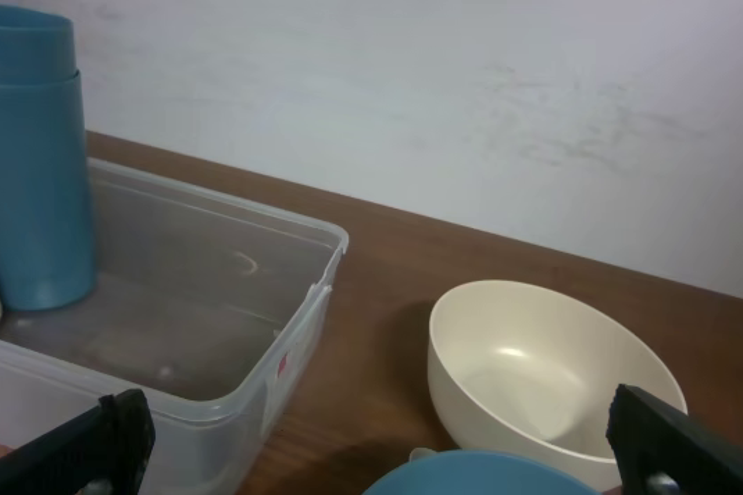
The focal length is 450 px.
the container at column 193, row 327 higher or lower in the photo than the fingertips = higher
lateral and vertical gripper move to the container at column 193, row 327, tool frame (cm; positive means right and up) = [-14.1, -13.4]
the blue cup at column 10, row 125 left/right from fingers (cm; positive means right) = -21.3
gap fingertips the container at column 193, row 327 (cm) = 29.8
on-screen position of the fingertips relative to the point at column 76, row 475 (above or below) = above
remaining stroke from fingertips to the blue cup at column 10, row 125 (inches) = 7.7
